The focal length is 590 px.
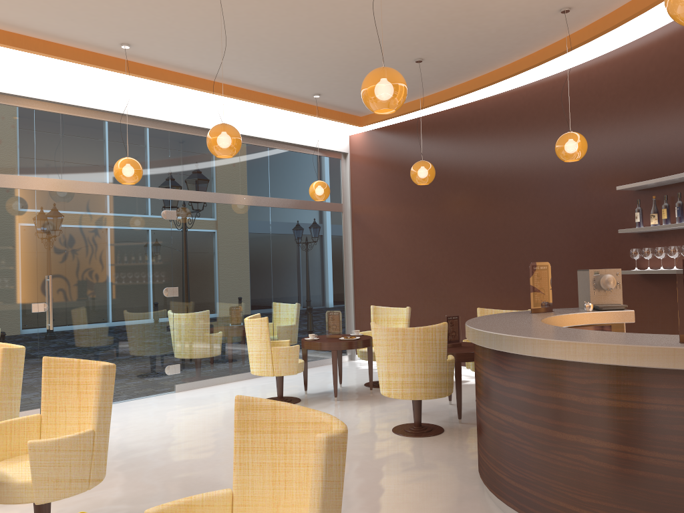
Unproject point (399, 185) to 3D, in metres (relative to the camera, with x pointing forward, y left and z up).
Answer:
(9.26, -0.90, 1.11)

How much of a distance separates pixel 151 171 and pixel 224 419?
3.32 metres

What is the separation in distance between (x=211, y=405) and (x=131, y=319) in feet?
4.95

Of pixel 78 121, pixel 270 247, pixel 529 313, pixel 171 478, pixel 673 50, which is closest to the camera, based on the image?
pixel 171 478

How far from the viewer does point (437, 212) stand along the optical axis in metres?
8.73

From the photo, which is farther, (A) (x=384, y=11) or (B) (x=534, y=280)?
(A) (x=384, y=11)

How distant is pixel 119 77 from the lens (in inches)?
276

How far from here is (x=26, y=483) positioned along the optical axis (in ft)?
9.93

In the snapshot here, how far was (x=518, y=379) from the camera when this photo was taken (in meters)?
3.33

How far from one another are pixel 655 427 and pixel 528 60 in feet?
17.7

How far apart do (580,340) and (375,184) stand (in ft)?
22.6

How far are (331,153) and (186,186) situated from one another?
282cm

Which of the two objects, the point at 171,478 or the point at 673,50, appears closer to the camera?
the point at 171,478

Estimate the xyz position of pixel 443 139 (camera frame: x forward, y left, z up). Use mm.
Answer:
(8641, -1476, 1700)

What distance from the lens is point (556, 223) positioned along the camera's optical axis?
23.5 feet

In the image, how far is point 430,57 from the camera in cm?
704

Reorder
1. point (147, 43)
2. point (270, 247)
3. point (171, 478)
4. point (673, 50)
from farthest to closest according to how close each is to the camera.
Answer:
point (270, 247), point (147, 43), point (673, 50), point (171, 478)

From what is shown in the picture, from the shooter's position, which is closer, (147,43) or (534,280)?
(534,280)

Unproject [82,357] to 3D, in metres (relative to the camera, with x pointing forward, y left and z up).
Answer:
(6.83, 2.99, -1.17)

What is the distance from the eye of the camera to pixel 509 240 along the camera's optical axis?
778 cm

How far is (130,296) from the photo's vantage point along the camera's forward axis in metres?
7.27

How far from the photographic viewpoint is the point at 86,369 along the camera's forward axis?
3.64 meters

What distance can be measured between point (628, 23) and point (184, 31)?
447 cm
